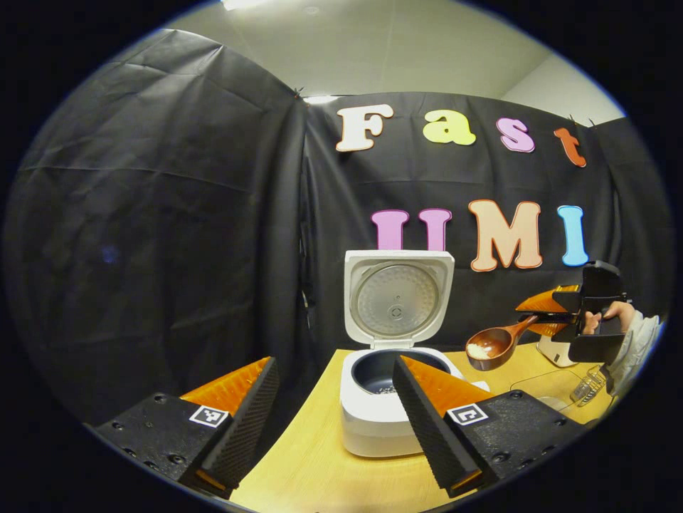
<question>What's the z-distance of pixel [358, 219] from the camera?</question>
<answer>89.8 cm.</answer>
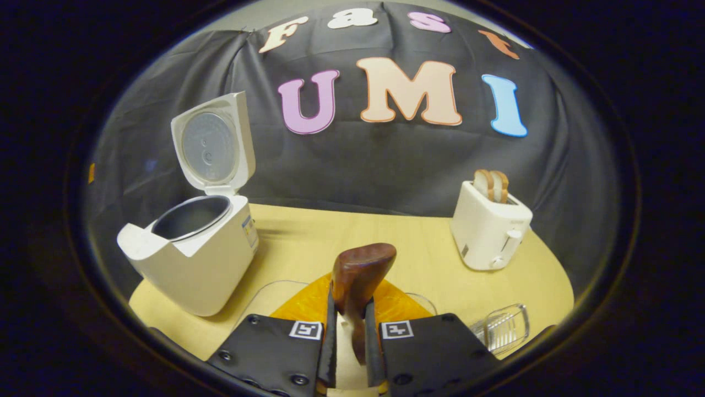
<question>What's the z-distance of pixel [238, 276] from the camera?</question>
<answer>25.2 cm.</answer>
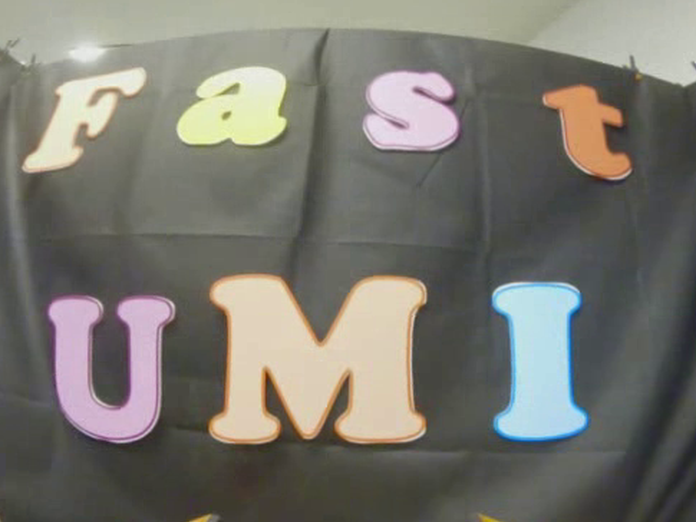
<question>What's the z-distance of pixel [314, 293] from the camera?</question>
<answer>78.8 cm.</answer>
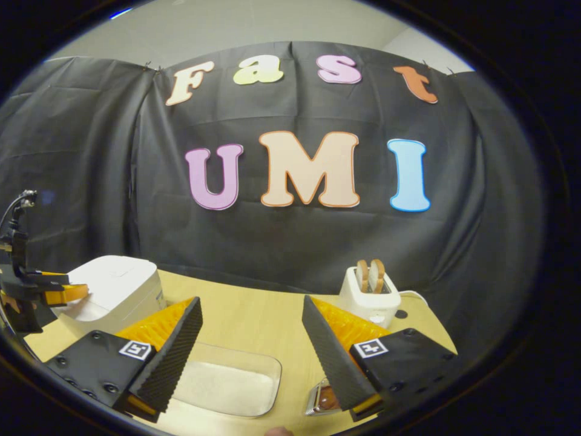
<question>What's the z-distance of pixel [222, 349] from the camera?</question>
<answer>33.9 cm.</answer>
